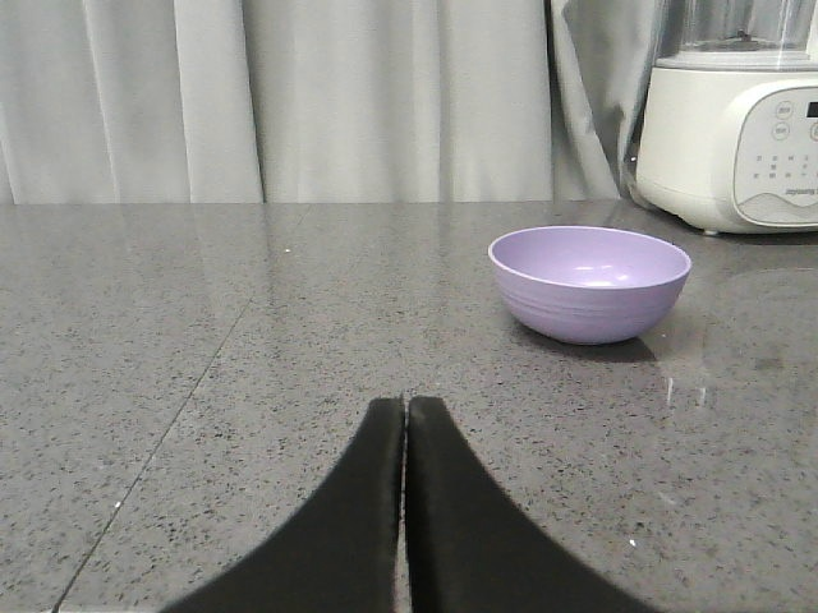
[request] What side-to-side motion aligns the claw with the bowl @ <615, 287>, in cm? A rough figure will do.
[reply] right 13 centimetres
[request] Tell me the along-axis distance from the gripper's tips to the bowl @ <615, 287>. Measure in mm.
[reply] 251 millimetres
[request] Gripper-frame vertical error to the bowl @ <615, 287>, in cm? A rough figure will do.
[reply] down 7 centimetres
